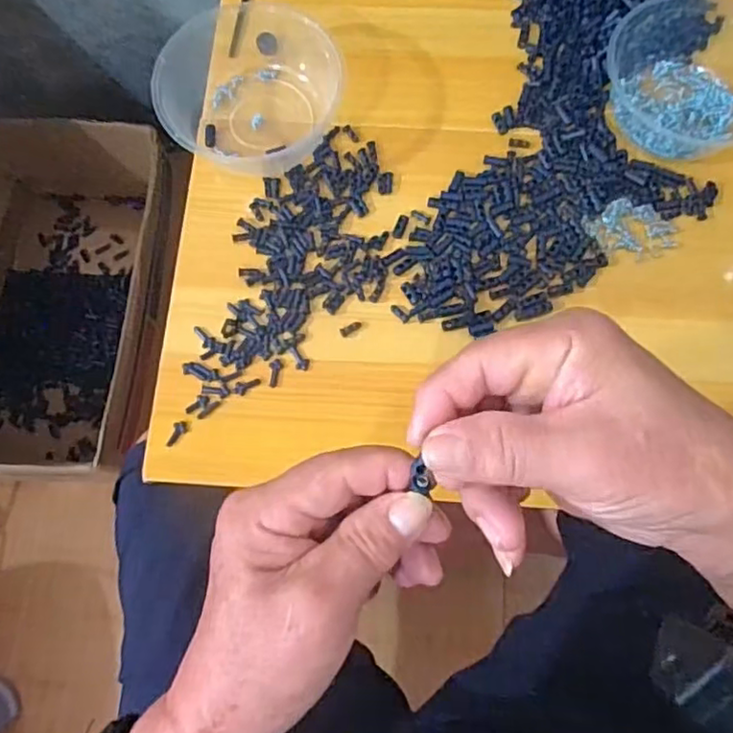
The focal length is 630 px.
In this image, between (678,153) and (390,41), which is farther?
(390,41)

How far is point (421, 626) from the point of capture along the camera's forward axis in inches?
35.78

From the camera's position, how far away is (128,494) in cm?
48.2

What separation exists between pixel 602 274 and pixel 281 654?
365 mm

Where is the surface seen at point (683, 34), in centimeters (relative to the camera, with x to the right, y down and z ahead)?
(26.4, -27.8, 51.4)

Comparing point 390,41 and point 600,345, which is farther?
point 390,41

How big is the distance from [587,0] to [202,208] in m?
0.37

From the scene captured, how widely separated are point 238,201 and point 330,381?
164mm

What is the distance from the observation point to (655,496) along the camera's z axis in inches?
8.35

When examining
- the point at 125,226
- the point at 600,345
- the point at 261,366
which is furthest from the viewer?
the point at 125,226

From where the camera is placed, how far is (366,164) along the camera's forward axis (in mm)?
502

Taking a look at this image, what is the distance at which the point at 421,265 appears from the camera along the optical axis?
1.584 feet

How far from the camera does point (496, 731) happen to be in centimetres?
44.4

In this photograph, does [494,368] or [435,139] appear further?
[435,139]

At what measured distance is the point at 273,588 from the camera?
0.775 feet

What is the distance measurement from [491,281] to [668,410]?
0.27 m

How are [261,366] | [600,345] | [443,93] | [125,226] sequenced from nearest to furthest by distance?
[600,345], [261,366], [443,93], [125,226]

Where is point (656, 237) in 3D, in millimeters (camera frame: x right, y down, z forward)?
(223, -100, 486)

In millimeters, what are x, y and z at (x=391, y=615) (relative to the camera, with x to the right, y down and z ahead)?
(35, 343, 907)

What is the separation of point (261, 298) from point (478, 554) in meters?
0.60

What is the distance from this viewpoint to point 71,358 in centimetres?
99.8

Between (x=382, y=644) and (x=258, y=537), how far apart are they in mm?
731

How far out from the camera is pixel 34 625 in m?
0.93
